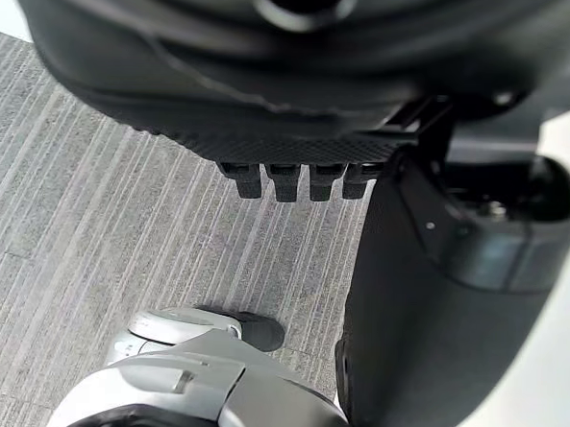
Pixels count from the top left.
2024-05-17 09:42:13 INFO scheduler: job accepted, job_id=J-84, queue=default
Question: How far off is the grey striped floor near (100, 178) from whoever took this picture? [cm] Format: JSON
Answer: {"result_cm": 58.4}

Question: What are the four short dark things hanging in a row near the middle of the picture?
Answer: They look like the black fingertips of a robot hand.

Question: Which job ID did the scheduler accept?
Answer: The scheduler accepted job ID J-84.

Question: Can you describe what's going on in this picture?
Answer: This is a close-up view looking down past dark robot parts toward a floor with thin, pale lines. Silvery-white mechanical parts, which look like part of a robot's leg and foot, show at the bottom. Nothing appears to be held at the moment.

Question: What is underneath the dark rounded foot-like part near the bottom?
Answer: The grey carpet-like floor is underneath it.

